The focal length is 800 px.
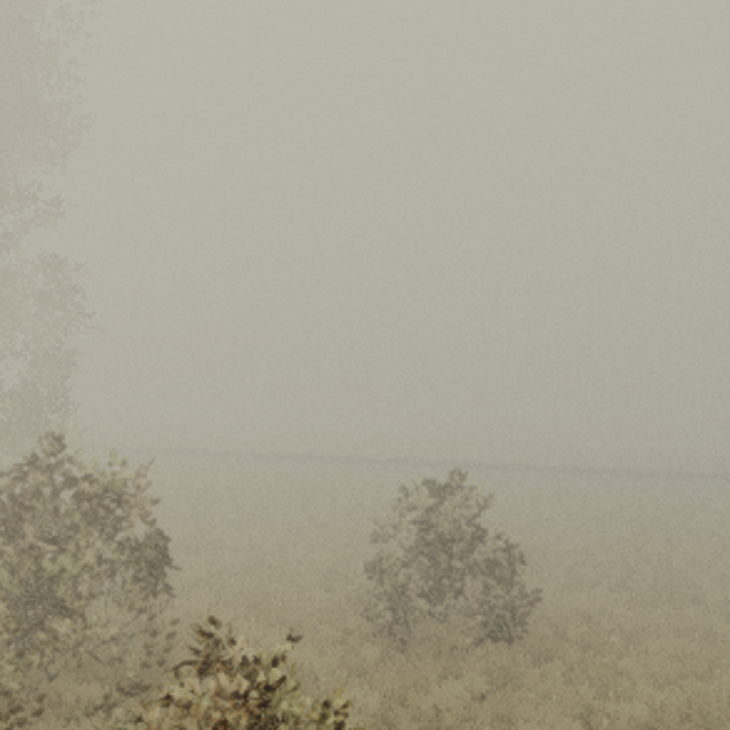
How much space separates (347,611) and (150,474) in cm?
1940

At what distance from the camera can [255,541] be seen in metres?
22.3

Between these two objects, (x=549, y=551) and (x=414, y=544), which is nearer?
(x=414, y=544)

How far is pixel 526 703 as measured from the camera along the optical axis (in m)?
12.1

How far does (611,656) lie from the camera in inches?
574

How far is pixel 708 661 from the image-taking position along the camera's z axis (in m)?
15.3

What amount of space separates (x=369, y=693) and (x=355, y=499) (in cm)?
1721

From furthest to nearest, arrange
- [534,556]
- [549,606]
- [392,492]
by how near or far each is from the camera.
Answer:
[392,492] → [534,556] → [549,606]

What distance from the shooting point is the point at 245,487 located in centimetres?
3100

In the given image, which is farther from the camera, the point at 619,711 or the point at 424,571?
the point at 424,571

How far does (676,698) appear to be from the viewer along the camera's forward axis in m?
12.9

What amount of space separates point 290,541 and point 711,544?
11969mm

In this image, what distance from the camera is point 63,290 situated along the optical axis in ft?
84.7

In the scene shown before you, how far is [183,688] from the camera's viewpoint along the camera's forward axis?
616cm

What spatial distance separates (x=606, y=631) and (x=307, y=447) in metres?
34.4

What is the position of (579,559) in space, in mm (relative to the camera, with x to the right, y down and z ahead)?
(5262, 4784, 21457)

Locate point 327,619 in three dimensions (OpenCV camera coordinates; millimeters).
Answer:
(-808, 4694, 15550)

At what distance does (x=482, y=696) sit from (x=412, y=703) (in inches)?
83.4

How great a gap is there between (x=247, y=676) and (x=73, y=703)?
511 centimetres

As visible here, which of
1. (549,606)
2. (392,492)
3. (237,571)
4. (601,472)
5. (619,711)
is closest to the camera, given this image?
(619,711)

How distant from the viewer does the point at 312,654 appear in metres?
12.8

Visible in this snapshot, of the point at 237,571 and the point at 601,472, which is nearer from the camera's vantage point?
the point at 237,571
